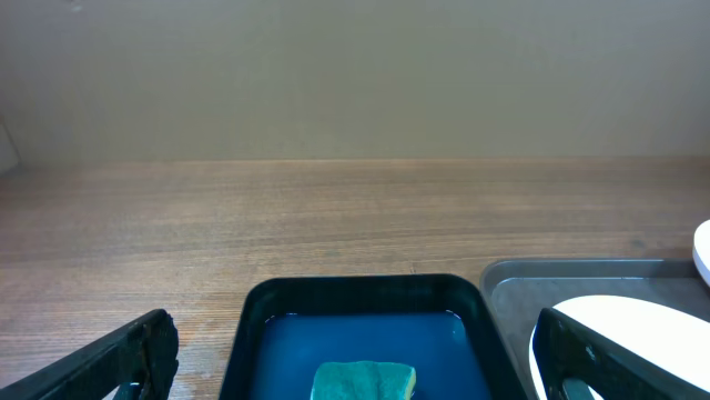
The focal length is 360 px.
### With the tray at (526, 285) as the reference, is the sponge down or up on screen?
down

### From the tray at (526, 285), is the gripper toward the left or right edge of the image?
left

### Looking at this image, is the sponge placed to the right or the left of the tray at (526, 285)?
left

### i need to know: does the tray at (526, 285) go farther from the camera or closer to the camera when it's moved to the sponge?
closer

